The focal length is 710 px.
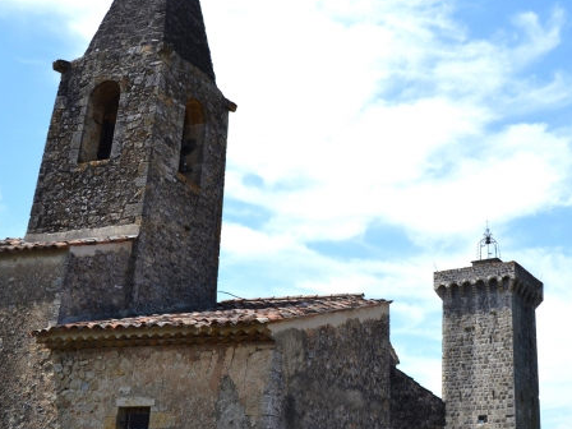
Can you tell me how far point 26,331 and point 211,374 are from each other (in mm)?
2931

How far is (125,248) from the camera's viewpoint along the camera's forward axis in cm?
1039

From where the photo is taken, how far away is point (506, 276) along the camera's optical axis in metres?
27.8

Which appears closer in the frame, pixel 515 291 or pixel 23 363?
pixel 23 363

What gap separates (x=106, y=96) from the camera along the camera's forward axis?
1244cm

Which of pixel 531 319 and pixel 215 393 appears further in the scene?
pixel 531 319

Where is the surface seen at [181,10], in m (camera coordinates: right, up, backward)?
(-1.83, 3.63, -13.03)

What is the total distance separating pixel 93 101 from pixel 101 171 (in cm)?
155

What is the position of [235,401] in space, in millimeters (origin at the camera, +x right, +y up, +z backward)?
(-549, -2057, -7812)

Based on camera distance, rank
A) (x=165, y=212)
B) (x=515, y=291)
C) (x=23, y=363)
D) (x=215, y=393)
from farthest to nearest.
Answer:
1. (x=515, y=291)
2. (x=165, y=212)
3. (x=23, y=363)
4. (x=215, y=393)

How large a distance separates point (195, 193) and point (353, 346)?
4.01 m

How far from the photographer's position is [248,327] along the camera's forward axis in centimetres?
781

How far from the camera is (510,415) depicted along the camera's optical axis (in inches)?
1010

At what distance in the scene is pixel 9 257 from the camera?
998 centimetres

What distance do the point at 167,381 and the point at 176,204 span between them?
3802 millimetres

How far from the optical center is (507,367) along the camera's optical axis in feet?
86.5

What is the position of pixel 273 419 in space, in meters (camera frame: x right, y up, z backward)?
(-0.13, -2.21, -7.62)

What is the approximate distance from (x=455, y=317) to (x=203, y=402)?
73.2 ft

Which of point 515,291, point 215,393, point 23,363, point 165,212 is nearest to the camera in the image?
point 215,393

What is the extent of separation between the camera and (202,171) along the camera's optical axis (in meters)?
12.2

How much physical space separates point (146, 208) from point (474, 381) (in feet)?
65.1

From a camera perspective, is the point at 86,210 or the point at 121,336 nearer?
the point at 121,336

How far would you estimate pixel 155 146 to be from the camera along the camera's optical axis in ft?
36.7
